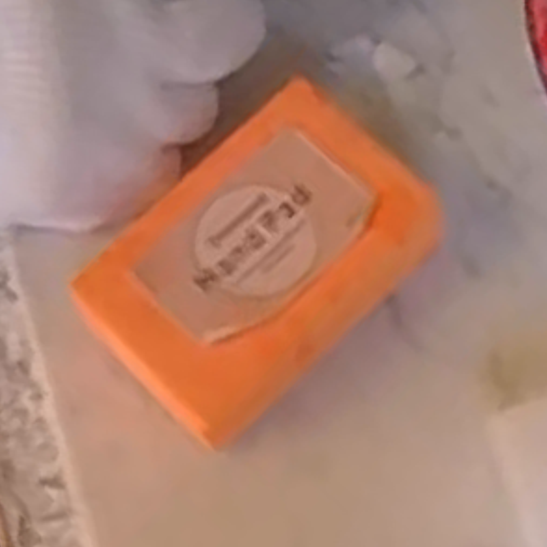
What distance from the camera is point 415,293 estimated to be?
0.385 meters

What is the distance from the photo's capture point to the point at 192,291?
357 mm

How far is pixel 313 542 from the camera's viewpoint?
354mm

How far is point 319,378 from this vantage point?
37.5 centimetres

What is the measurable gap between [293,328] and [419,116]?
0.317ft

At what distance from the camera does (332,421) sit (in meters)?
0.369

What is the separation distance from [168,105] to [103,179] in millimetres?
29

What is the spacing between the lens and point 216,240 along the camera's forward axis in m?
0.362

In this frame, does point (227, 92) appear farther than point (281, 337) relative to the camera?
Yes

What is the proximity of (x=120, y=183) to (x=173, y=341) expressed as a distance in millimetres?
62

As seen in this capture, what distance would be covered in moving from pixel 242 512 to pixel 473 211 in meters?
0.116

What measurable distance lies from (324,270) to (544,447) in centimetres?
7.6

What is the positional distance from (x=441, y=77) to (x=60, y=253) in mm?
134

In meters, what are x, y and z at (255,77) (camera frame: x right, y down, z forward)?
(-0.006, -0.060, 0.403)

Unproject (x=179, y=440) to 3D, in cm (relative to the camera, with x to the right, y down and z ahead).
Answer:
(-2.7, 4.8, 36.8)

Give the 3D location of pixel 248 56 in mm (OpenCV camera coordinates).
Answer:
(-8, -66, 399)

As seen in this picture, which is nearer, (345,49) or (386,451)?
(386,451)

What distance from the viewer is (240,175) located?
37.2cm

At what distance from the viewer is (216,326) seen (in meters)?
0.350

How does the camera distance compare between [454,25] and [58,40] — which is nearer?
[58,40]

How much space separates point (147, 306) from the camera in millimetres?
351
